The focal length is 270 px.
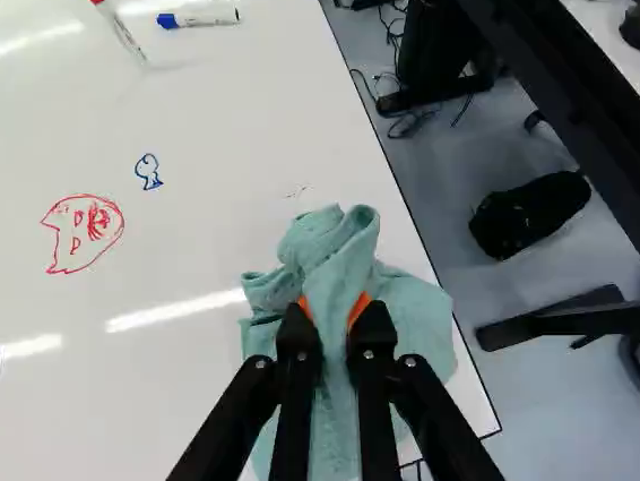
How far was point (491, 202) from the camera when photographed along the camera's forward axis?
0.98 meters

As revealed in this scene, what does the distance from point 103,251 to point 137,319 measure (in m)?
0.09

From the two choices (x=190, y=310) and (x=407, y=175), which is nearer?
(x=190, y=310)

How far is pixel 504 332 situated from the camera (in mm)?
928

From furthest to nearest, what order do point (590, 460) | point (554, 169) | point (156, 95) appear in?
point (554, 169), point (590, 460), point (156, 95)

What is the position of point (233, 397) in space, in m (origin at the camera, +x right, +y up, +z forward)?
(-0.034, -0.063, 0.108)

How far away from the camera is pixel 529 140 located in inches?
48.47

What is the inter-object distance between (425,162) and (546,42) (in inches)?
29.85

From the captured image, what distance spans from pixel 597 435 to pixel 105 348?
1413mm

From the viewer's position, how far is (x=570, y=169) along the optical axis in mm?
1171

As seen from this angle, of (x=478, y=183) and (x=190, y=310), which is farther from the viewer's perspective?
(x=478, y=183)

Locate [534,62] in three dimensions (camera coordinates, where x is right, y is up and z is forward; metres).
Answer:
(0.431, 0.357, 0.520)

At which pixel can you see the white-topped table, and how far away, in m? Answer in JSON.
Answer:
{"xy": [164, 406], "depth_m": 0.253}

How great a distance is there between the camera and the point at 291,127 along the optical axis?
352mm

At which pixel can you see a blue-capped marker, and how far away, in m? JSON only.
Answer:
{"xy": [209, 18], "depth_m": 0.413}

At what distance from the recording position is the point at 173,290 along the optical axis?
290 mm

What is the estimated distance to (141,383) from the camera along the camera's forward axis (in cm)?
26.1

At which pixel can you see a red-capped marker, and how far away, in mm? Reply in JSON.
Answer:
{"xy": [118, 27], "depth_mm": 338}

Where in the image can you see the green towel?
(407, 315)

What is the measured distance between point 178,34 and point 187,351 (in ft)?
1.49

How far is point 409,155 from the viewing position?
4.081 ft
